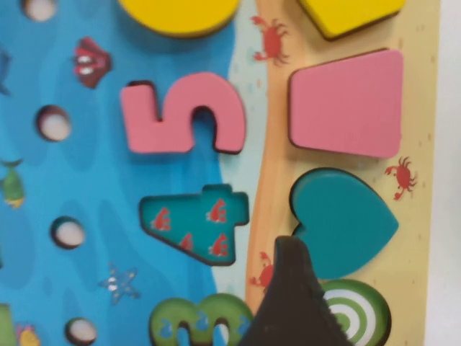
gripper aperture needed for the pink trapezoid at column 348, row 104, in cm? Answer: I'd say 3.3 centimeters.
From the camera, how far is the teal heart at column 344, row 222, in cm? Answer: 14.1 centimeters from the camera.
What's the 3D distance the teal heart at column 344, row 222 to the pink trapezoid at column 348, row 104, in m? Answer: It comes to 0.037 meters.
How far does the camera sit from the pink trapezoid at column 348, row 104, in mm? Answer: Close to 132 millimeters.
